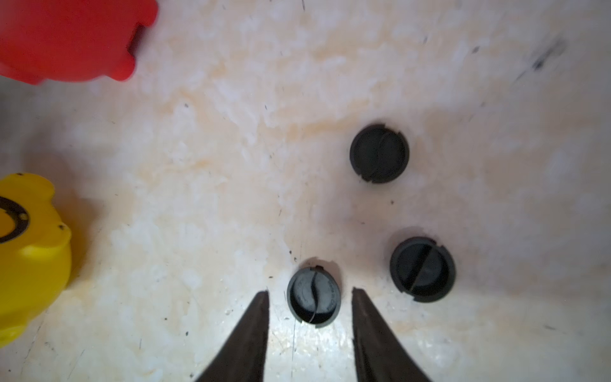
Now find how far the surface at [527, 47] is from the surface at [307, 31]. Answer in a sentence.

I'd say 5in.

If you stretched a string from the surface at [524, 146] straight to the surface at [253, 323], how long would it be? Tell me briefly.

Roughly 7in.

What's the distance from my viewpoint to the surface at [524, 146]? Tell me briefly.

Around 5in.

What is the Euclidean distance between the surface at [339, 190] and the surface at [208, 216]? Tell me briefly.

About 4in.

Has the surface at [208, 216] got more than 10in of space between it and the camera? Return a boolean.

False

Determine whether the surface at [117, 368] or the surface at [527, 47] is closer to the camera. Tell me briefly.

The surface at [527, 47], by the look of it.

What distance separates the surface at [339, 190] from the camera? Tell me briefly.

About 6in from the camera.

